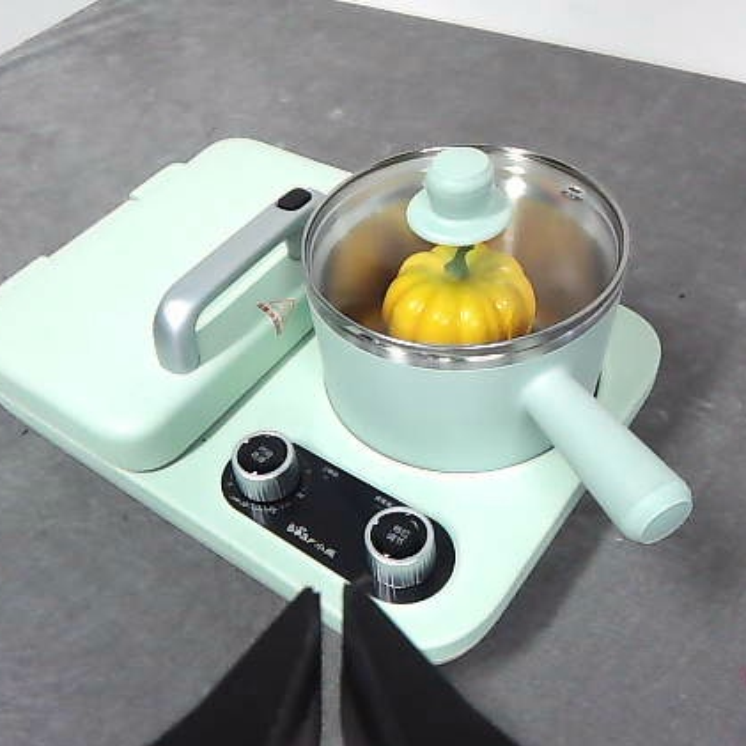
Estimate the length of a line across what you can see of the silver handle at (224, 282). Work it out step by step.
Real size ≈ 13.3 cm
Opposite edges: (157, 354), (313, 189)
Size in pixels = √((313 - 157)² + (354 - 189)²) = 227 px
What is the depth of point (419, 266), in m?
0.441
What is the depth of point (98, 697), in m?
0.415
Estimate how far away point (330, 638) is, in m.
0.419
